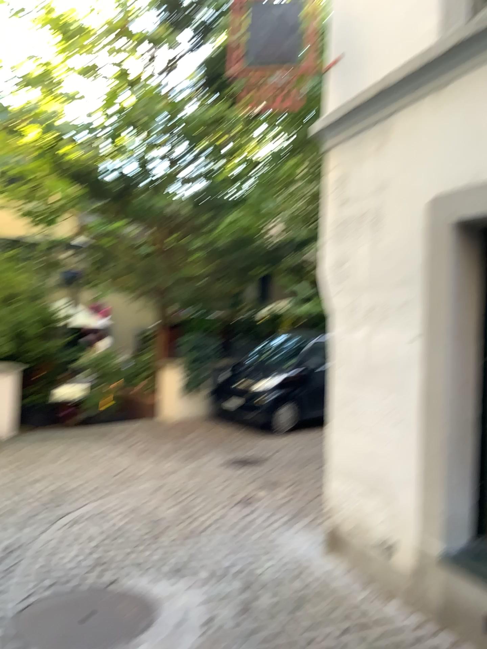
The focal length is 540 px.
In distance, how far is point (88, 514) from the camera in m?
4.24

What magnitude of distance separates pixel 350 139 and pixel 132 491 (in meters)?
3.44

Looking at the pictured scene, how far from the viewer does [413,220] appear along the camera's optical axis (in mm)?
2949

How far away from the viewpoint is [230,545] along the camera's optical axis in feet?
12.0

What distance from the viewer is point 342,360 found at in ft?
11.7

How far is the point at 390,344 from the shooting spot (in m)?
3.11

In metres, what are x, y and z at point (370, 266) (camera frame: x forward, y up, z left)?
(3.33, 0.31, -0.79)

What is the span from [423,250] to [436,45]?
3.35 ft

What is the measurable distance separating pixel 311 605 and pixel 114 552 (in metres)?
1.41

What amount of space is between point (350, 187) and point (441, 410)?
1.61 m

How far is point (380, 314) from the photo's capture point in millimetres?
3219

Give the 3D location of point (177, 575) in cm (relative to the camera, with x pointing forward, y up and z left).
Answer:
(319, -152, 38)

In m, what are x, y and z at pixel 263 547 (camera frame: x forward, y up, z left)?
(3.59, -1.53, -0.14)

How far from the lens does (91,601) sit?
2.90 meters

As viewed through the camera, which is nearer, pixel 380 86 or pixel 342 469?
pixel 380 86

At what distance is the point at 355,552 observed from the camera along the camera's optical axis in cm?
337

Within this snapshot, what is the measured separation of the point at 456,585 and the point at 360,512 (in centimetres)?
83

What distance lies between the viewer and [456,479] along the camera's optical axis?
2633mm

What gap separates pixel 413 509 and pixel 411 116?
2.14m
